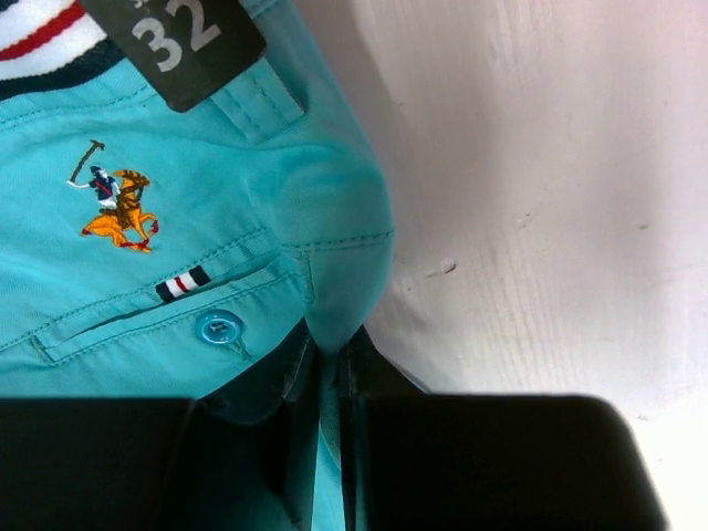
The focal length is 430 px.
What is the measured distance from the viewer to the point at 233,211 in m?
0.13

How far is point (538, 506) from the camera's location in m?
0.03

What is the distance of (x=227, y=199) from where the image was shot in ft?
0.41

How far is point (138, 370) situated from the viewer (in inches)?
6.03

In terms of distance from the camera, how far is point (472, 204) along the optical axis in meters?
0.13

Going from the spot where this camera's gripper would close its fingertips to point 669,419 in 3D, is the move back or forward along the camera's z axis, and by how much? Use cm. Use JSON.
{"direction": "forward", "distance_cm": 2.4}

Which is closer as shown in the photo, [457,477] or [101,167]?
[457,477]

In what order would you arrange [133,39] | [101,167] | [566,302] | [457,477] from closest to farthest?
[457,477], [133,39], [101,167], [566,302]

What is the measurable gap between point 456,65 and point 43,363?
0.542 ft

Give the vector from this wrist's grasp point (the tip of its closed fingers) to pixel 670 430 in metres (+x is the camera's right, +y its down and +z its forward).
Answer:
(0.139, 0.049, 0.028)

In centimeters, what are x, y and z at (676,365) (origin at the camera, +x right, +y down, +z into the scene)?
(11.9, 3.4, 15.6)

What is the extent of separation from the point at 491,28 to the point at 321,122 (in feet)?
0.15

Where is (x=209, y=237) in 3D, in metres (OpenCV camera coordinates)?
(-0.042, -0.011, 0.130)

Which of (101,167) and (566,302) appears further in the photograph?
(566,302)

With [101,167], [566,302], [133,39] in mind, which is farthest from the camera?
[566,302]

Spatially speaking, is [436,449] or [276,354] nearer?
[436,449]

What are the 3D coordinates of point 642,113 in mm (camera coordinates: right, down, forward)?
(74, -40, 108)

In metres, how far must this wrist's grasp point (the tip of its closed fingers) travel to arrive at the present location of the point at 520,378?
0.08

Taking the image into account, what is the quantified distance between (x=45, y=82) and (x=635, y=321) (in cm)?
19.1

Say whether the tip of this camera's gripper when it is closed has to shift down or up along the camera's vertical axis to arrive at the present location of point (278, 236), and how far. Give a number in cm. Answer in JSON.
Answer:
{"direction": "up", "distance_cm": 2.7}

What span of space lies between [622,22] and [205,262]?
12.5 cm

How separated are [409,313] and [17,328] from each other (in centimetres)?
13.5

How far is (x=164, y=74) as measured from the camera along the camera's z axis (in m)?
0.10

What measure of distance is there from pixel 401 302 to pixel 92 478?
0.13m

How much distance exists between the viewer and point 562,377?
165 mm

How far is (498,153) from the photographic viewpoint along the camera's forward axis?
0.12 metres

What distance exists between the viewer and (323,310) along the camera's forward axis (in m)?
0.12
